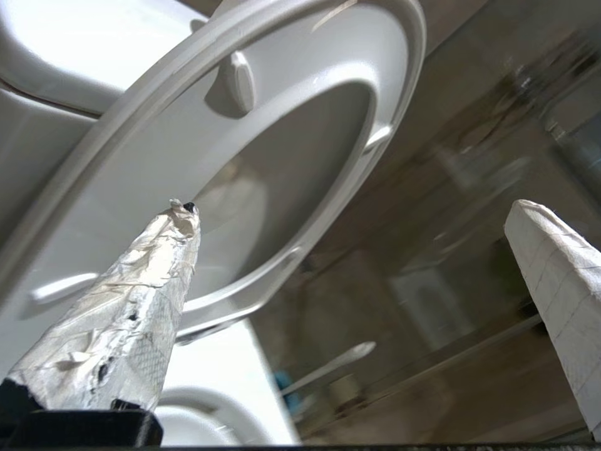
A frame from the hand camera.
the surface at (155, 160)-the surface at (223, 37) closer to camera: surface at (223, 37)
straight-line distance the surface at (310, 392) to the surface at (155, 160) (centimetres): 78.8
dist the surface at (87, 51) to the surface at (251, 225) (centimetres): 26.1
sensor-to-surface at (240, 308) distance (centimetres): 59.9
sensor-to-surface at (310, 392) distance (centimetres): 93.5
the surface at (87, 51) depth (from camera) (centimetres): 27.4
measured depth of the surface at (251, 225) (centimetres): 49.3
